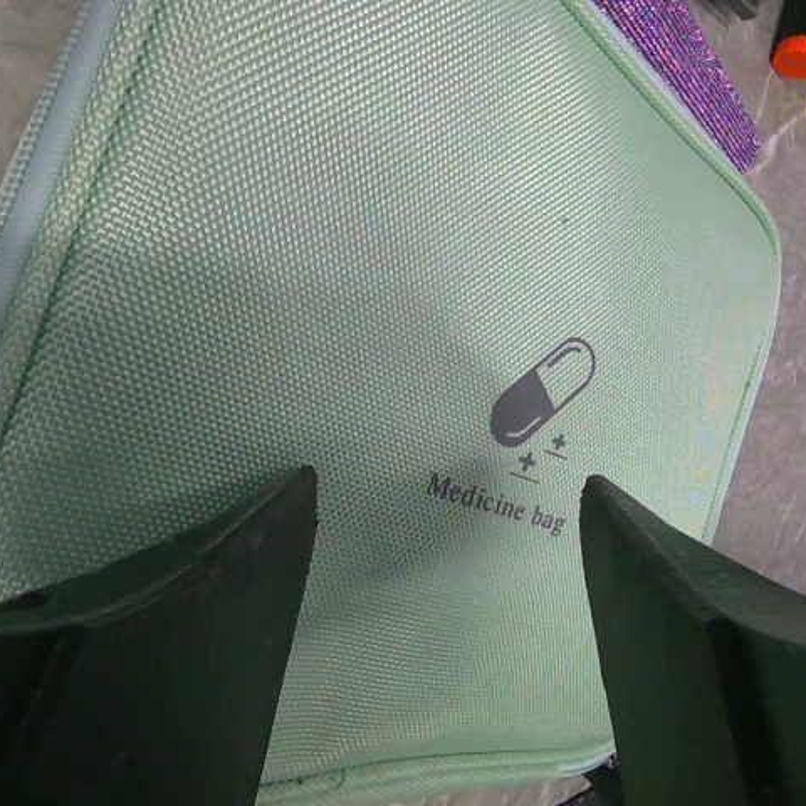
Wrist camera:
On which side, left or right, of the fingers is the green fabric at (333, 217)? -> left
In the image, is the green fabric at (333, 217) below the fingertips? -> no
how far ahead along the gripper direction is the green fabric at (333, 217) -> 4.1 centimetres
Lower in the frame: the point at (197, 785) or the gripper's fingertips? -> the point at (197, 785)
